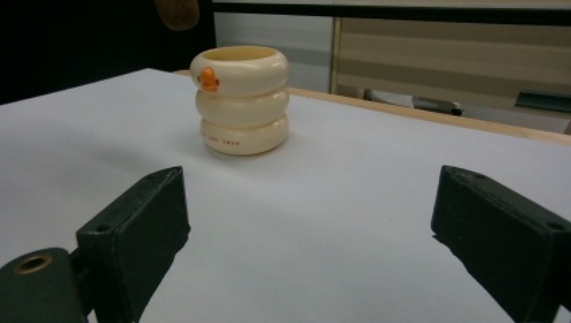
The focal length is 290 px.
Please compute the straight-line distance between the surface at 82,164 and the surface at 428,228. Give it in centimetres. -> 33.8 centimetres
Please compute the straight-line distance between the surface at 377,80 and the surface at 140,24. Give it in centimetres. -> 106.9 centimetres
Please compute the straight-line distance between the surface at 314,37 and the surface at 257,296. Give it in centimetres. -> 148.6 centimetres
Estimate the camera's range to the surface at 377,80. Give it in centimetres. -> 145.2 centimetres
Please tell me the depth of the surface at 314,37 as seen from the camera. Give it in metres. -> 1.471 metres
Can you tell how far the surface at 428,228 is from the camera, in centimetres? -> 22.3 centimetres
